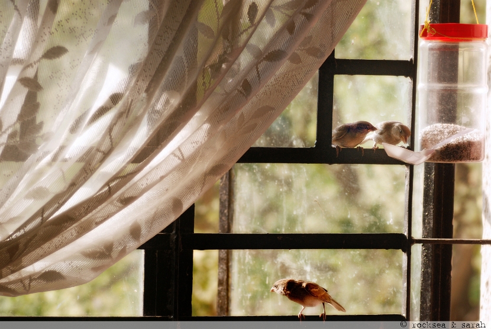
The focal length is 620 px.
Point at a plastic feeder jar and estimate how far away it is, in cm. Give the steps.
Pixel: (453, 90)
Endpoints: (453, 23), (453, 161)
Span in pixels = 161 - 23 = 138 px
Actual span: about 25.8 cm
Distance = focal length * actual span / span in pixels = 620 * 25.8 / 138 = 115.9 cm
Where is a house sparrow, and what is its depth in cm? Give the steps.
Pixel: (305, 294)
Endpoints: (274, 283), (345, 310)
Span in pixels = sqrt((345 - 274)^2 + (310 - 283)^2) = 76 px
Actual span: about 13.9 cm
Distance = focal length * actual span / span in pixels = 620 * 13.9 / 76 = 113.4 cm
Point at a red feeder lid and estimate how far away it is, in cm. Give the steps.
Pixel: (454, 32)
Endpoints: (419, 32), (487, 32)
Span in pixels = 487 - 419 = 68 px
Actual span: about 11.7 cm
Distance = focal length * actual span / span in pixels = 620 * 11.7 / 68 = 106.7 cm
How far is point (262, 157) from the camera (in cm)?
124.2
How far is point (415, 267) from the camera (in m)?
1.297
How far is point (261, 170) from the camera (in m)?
1.293
